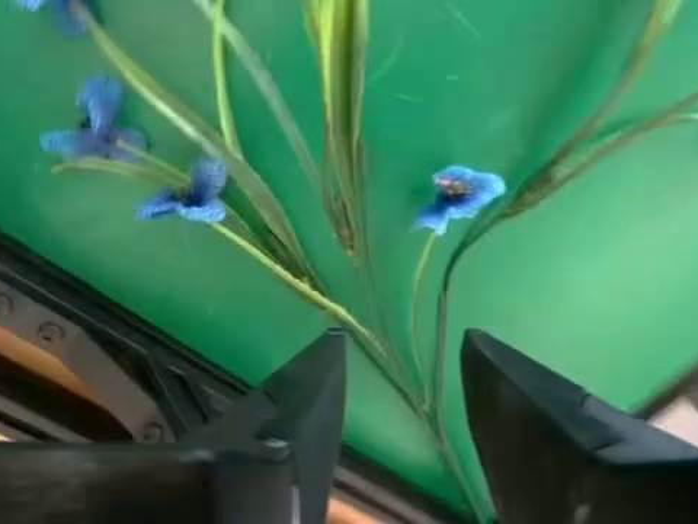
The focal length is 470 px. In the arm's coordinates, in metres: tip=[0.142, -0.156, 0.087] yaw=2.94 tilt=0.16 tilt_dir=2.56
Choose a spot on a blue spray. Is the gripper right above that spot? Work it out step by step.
Blue spray: at (460, 192)
Where the gripper would land: (337, 224)
Error right in the picture ≈ 0.051 m
Error up in the picture ≈ 0.012 m
Picture right, in the arm's axes = (cos(yaw), sin(yaw)) = (cos(2.94), sin(2.94)) = (-0.980, 0.200)
Picture up, in the arm's axes = (-sin(yaw), cos(yaw)) = (-0.200, -0.980)
Move = error right × picture right + error up × picture up = 0.051 × (-0.980, 0.200) + 0.012 × (-0.200, -0.980) = (-0.052, -0.002) m
New position = tip + move = (0.142, -0.156) + (-0.052, -0.002) = (0.090, -0.158) m
Distance to move = √((-0.052)² + (-0.002)²) = 0.052 m
Lined up (within 0.02 m)? 0.052 ≥ 0.02, so no
